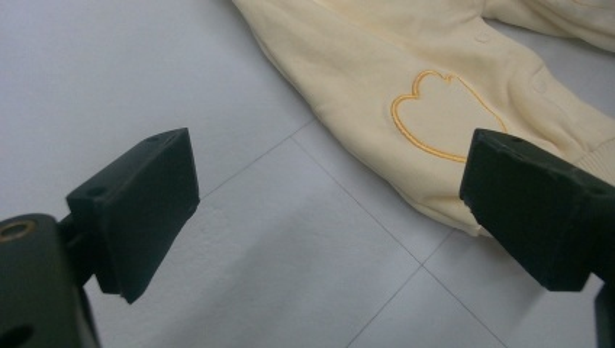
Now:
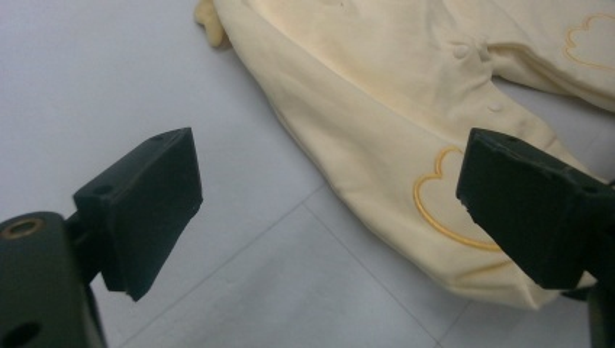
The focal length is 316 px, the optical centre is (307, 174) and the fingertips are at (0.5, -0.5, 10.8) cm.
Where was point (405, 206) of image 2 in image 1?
[383, 122]
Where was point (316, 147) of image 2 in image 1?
[298, 73]
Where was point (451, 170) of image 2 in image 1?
[429, 93]
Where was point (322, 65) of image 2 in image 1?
out of view
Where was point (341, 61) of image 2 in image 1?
out of view
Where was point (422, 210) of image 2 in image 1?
[399, 125]
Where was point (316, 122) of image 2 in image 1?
[297, 48]
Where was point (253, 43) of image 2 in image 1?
out of view
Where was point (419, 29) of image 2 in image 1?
out of view
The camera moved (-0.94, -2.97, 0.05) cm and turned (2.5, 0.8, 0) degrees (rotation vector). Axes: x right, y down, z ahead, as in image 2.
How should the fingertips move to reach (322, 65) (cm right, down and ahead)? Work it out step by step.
Same point in image 1: out of view, so can't triangulate
Depth by eye ≈ 18.5 cm
Right of the camera = (x − centre x) × depth ÷ focal length = (322 − 307) × 18.5 ÷ 316 = 0.9 cm
Down from the camera = (y − centre y) × depth ÷ focal length = (65 − 174) × 18.5 ÷ 316 = -6.4 cm
From the fingertips = (right, down, depth) − fingertips = (0.9, -6.4, 18.5) − (0.5, -0.5, 10.8) = (0.4, -5.9, 7.7) cm
Between the fingers? no
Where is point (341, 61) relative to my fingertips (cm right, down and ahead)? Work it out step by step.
Same point in image 1: out of view, so can't triangulate
Depth by eye ≈ 20.8 cm
Right of the camera = (x − centre x) × depth ÷ focal length = (341 − 307) × 20.8 ÷ 316 = 2.2 cm
Down from the camera = (y − centre y) × depth ÷ focal length = (61 − 174) × 20.8 ÷ 316 = -7.4 cm
From the fingertips = (right, down, depth) − fingertips = (2.2, -7.4, 20.8) − (0.5, -0.5, 10.8) = (1.7, -6.9, 10.0) cm
Between the fingers? no
